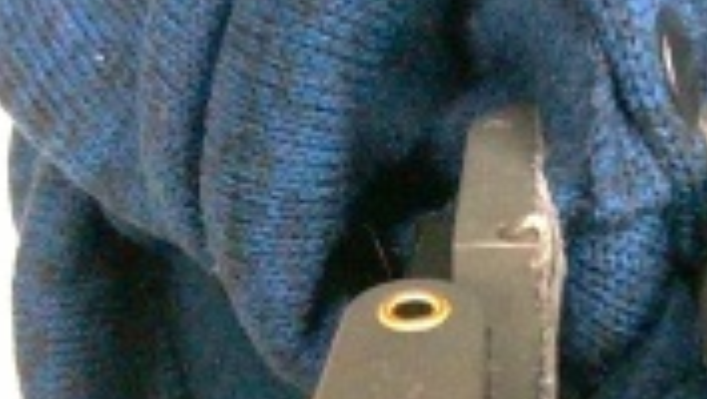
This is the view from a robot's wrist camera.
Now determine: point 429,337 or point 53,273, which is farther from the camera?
point 53,273
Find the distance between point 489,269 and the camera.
7.5 cm
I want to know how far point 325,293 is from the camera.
9.9 cm
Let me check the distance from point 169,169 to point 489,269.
3.8 cm
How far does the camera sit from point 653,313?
8.8 cm
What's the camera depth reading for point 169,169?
9.6 cm
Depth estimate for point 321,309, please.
9.9 cm
